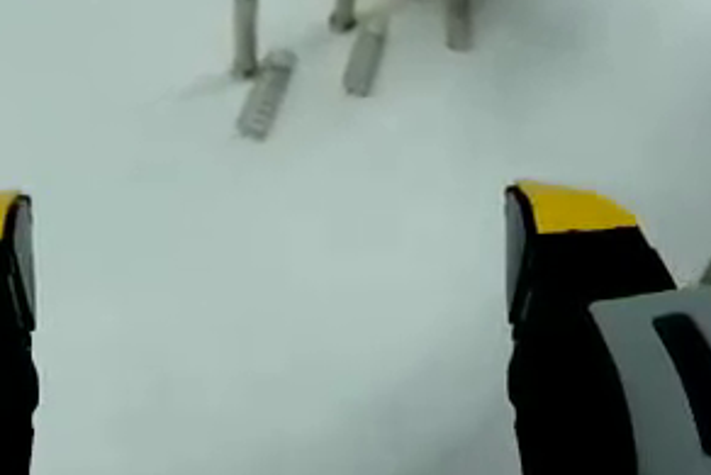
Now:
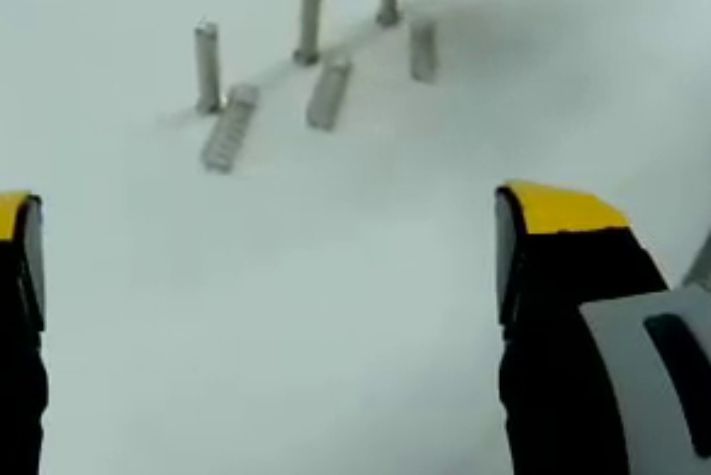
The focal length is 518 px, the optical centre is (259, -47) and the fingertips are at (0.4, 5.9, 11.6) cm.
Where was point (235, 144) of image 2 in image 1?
[271, 110]
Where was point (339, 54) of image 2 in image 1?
[375, 21]
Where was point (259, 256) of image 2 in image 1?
[293, 227]
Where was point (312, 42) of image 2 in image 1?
[349, 7]
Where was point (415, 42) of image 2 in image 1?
[451, 11]
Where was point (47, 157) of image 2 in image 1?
[66, 128]
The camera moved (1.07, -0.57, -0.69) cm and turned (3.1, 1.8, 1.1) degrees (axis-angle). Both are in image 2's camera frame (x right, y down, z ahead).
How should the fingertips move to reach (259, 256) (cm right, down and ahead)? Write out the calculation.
In image 1: (293, 227)
Lens distortion: too large to triangulate
Depth: about 20.3 cm
Right of the camera: about 0.0 cm
Down from the camera: about 13.5 cm
From the fingertips = (right, down, depth) - fingertips = (0.0, 13.5, 20.3) - (0.4, 5.9, 11.6) = (-0.4, 7.6, 8.7) cm
If I closed now, would that point be between the fingertips? no
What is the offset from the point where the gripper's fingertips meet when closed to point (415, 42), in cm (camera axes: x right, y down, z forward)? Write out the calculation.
In image 1: (451, 11)
Lens distortion: too large to triangulate
Depth: about 32.0 cm
Right of the camera: about 10.1 cm
Down from the camera: about 5.7 cm
From the fingertips = (right, down, depth) - fingertips = (10.1, 5.7, 32.0) - (0.4, 5.9, 11.6) = (9.7, -0.2, 20.4) cm
If I closed now, would that point be between the fingertips? no
